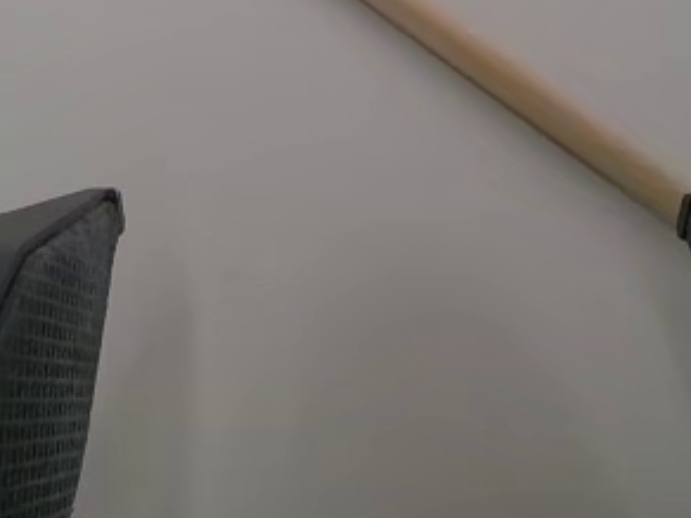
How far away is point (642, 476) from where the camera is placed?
0.100 meters

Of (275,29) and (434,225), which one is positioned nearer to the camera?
(434,225)

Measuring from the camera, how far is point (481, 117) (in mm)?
154

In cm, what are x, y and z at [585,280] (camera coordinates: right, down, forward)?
(3.1, 0.3, 12.6)

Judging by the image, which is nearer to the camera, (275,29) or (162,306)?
(162,306)

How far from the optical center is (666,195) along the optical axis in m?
0.137

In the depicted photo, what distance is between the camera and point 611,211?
136mm

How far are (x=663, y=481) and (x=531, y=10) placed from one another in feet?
0.346

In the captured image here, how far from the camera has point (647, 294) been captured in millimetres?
123

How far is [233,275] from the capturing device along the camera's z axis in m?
0.128

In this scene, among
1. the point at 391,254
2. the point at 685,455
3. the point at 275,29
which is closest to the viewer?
the point at 685,455

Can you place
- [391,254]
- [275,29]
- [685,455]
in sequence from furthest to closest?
[275,29] → [391,254] → [685,455]

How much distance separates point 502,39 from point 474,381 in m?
0.079

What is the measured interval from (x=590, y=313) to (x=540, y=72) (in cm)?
5.6

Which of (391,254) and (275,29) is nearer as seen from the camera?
(391,254)

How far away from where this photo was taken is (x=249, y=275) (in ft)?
0.420

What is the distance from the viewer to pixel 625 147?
146 mm

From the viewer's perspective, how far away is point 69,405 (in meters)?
0.088

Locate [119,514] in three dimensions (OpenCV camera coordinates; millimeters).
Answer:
(-24, 27, 102)

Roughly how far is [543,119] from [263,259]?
54mm

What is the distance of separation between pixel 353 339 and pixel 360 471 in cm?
1.9

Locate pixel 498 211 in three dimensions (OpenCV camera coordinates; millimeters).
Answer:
(22, -7, 137)

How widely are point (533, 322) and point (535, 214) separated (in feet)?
0.072
